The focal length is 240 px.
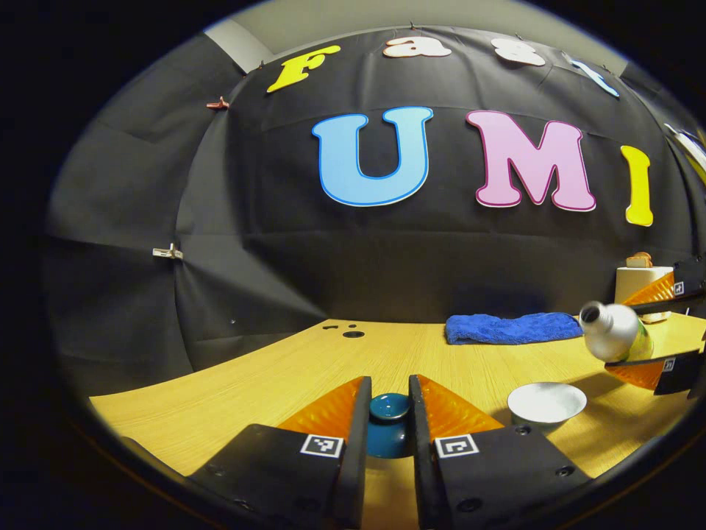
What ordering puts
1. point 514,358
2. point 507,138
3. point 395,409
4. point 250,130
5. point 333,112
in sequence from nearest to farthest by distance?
point 395,409 < point 514,358 < point 507,138 < point 333,112 < point 250,130

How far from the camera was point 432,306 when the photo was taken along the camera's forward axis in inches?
23.89

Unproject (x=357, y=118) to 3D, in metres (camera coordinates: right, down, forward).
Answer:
(-0.006, -0.451, 0.528)

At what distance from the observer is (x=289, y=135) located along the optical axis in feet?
1.946

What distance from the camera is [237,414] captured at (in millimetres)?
194

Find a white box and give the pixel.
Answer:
(641, 283)

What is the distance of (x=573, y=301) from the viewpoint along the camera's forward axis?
449 millimetres

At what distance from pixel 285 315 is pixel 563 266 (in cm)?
84.6

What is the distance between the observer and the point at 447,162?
1.626ft

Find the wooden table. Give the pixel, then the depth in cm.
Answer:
(273,383), 28.8 cm

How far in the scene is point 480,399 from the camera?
8.40 inches

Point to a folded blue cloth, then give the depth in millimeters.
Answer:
(512, 327), 446 millimeters

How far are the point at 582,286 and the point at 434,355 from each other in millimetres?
512

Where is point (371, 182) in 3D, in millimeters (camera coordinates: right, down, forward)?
(39, -234, 553)

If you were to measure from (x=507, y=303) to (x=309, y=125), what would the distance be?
2.638ft

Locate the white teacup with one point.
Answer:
(546, 403)

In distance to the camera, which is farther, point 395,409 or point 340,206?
point 340,206

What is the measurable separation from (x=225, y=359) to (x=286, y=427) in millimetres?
659

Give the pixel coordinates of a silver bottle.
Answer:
(610, 330)

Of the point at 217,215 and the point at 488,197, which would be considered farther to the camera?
the point at 217,215

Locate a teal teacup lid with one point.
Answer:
(389,421)

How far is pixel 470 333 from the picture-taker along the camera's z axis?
439mm

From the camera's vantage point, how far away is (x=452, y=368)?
32.9 centimetres
